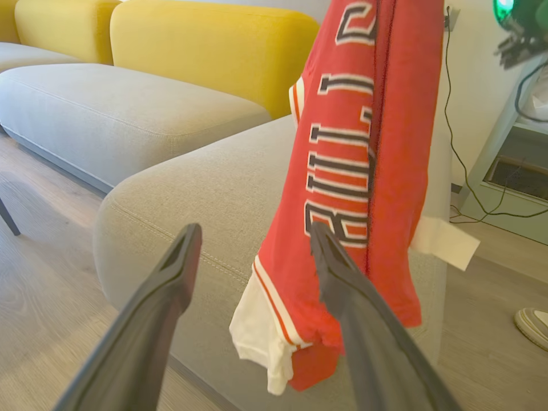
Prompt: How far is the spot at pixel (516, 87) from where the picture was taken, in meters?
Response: Close to 1.009 m.

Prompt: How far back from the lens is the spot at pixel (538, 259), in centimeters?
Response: About 100.9 cm from the camera.

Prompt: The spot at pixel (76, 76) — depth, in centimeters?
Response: 99.0 cm.

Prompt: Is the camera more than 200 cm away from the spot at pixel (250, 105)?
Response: Nope

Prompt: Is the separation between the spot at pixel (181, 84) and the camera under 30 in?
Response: Nope

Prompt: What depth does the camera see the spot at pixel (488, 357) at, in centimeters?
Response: Somewhere near 66.2 cm.

